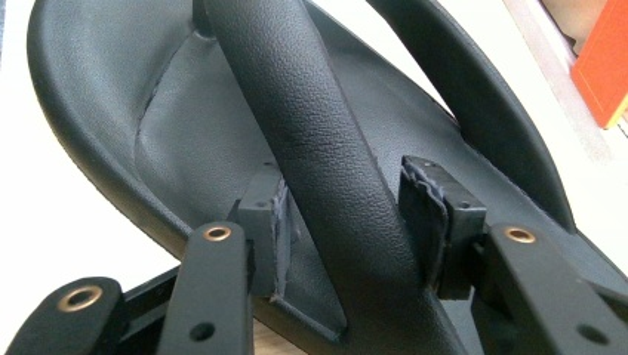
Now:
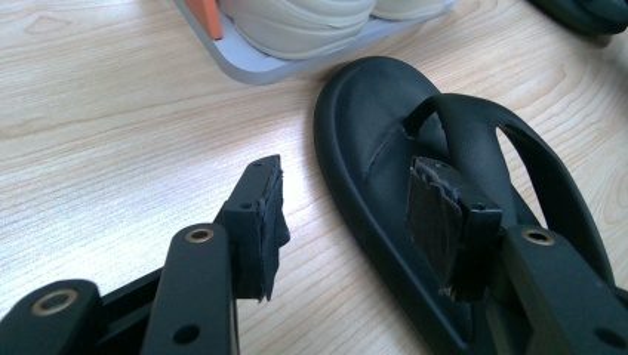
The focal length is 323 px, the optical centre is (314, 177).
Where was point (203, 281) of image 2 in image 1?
on the gripper
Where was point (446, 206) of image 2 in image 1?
on the gripper
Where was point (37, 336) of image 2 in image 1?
on the gripper
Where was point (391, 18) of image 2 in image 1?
out of view
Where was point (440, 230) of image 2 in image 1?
on the gripper
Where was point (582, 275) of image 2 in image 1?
on the gripper
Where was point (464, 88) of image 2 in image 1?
out of view
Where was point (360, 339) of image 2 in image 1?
out of view
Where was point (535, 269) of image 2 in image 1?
on the gripper
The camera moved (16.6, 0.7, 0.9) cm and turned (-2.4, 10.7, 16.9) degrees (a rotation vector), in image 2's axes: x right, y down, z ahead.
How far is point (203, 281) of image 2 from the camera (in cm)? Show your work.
Match in image 1: it moves with the camera, so can't triangulate
Estimated depth ≈ 5.9 cm
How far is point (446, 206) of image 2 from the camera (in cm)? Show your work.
Match in image 1: it moves with the camera, so can't triangulate
Estimated depth ≈ 8.3 cm
